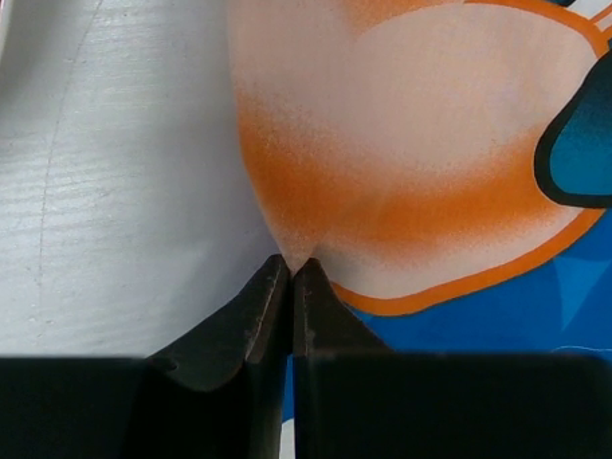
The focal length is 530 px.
<question>From the camera, how far is the placemat at [426, 146]? Answer in cm.</question>
<answer>16.4 centimeters</answer>
<question>the camera and the surface at [524, 250] less than 10 centimeters apart? Answer yes or no.</question>
<answer>no</answer>
<question>Does the camera see the surface at [220, 356] at a greater distance than the surface at [389, 51]? Answer yes or no.</question>
<answer>no</answer>
<question>How far from the camera would you say the surface at [262, 308] is? Answer in cm.</question>
<answer>10.2 centimeters</answer>
